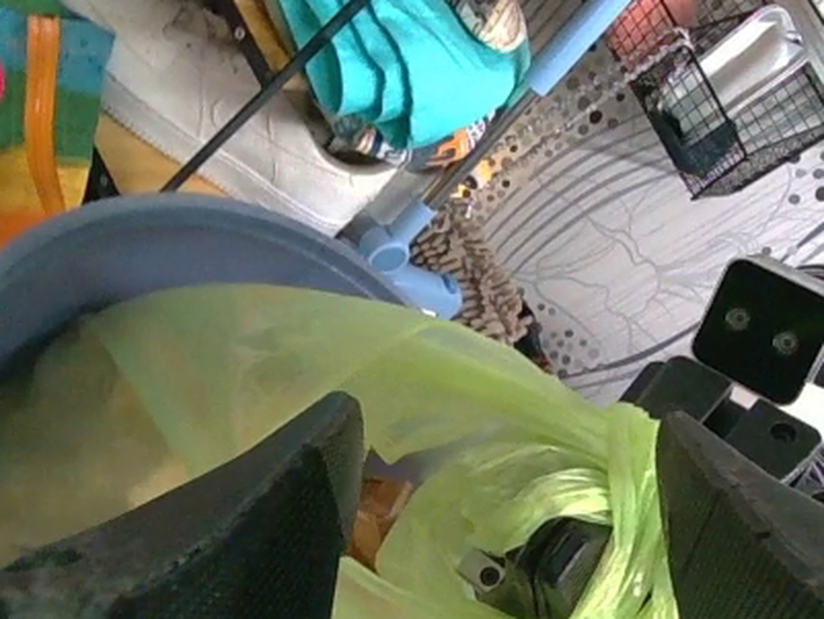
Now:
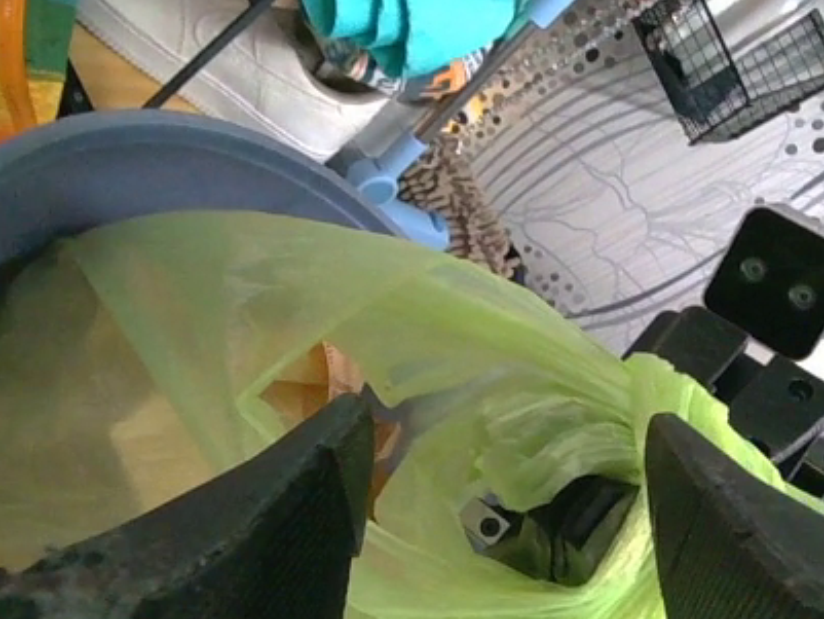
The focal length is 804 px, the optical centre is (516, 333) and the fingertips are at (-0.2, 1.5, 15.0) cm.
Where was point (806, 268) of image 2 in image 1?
[788, 315]
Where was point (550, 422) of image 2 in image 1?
[526, 469]
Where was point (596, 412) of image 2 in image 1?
[572, 458]
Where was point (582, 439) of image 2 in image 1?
[556, 483]
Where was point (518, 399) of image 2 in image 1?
[498, 450]
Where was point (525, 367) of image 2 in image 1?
[511, 420]
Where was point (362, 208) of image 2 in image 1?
[367, 275]
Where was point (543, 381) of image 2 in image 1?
[527, 433]
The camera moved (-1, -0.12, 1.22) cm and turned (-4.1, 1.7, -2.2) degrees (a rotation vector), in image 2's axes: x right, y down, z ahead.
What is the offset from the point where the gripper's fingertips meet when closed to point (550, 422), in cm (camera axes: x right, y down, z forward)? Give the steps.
In image 1: (526, 469)
Lens distortion: small
With the camera's turn undone = (526, 469) rotated by (4.1, -1.7, 2.2) degrees = (498, 410)
Disparity in x = 498 - 550 = -52 px
Pixels from centre = 498 - 516 = -18 px
Depth = (focal length * move right - pixels from centre * move ahead) / disparity = (804 * (-1) - (-18) * 1.22) / (-52) = (-804 - (-21.96)) / (-52) = -782.04 / (-52) = 15.0 cm
Right of the camera = (x - centre x) * depth / focal length = (550 - 516) * 15.0 / 804 = 0.6 cm
Down from the camera = (y - centre y) * depth / focal length = (422 - 333) * 15.0 / 804 = 1.7 cm
From the fingertips = (right, down, depth) - fingertips = (0.6, 1.7, 15.0) - (-0.2, 1.5, 15.0) = (0.8, 0.2, 0.0) cm
Is that point where the fingertips would close? yes
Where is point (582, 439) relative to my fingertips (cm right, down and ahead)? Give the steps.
In image 1: (556, 483)
Lens distortion: small
With the camera's turn undone = (556, 483) rotated by (4.1, -1.7, 2.2) degrees = (527, 425)
Disparity in x = 527 - 582 = -55 px
Pixels from centre = 527 - 516 = 11 px
Depth = (focal length * move right - pixels from centre * move ahead) / disparity = (804 * (-1) - 11 * 1.22) / (-55) = (-804 - 13.42) / (-55) = -817.42 / (-55) = 14.9 cm
Right of the camera = (x - centre x) * depth / focal length = (582 - 516) * 14.9 / 804 = 1.2 cm
Down from the camera = (y - centre y) * depth / focal length = (439 - 333) * 14.9 / 804 = 2.0 cm
From the fingertips = (right, down, depth) - fingertips = (1.2, 2.0, 14.9) - (-0.2, 1.5, 15.0) = (1.4, 0.5, -0.1) cm
Is that point where the fingertips would close? yes
